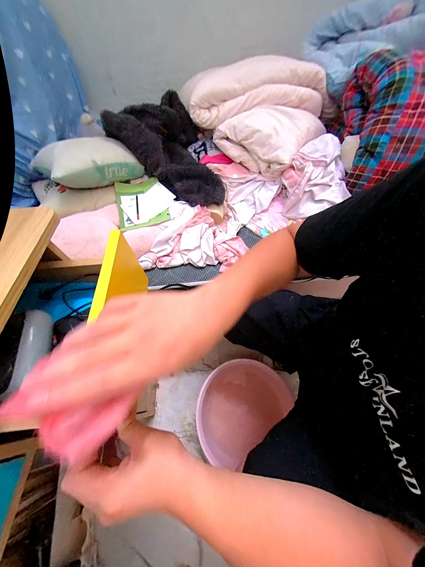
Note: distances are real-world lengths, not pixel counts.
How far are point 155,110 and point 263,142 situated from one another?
0.481 metres

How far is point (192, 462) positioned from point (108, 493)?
0.299ft

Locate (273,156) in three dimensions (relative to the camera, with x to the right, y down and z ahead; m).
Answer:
(0.243, -0.508, 0.714)

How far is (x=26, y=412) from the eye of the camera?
0.485 feet

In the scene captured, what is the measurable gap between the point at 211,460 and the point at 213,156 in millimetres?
1150

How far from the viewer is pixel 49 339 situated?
259 millimetres

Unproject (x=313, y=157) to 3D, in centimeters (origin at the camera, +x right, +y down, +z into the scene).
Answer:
(37.0, -46.5, 65.8)

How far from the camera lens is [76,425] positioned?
149 mm

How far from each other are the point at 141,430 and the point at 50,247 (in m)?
0.333

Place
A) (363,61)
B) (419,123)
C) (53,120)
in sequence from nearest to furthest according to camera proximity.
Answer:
(419,123), (363,61), (53,120)

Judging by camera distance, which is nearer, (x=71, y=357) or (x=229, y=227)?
(x=71, y=357)

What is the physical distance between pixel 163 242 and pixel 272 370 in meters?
0.650

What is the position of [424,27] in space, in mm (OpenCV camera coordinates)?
(643, -775, 542)

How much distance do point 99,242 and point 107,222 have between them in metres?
0.095

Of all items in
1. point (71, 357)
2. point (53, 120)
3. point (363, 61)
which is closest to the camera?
point (71, 357)

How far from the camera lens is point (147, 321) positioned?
0.182 m

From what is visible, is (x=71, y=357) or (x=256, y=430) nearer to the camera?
(x=71, y=357)

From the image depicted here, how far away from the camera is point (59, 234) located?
0.545m

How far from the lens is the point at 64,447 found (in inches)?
5.66

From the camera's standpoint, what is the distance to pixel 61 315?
301mm

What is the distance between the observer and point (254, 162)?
2.468 feet

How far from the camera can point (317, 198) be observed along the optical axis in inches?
25.36
